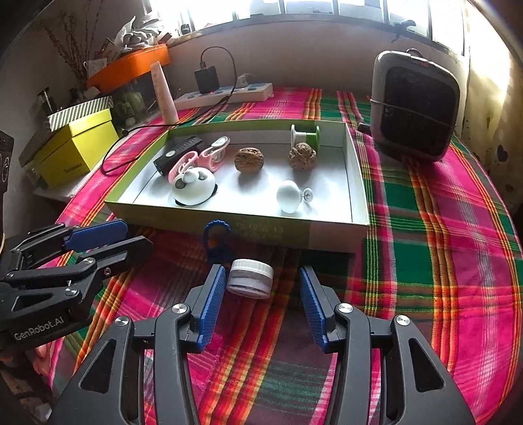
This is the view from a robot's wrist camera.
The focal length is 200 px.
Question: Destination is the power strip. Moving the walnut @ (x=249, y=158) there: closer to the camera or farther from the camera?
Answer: Farther

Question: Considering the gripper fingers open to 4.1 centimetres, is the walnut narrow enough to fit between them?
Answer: Yes

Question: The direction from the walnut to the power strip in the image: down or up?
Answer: Up

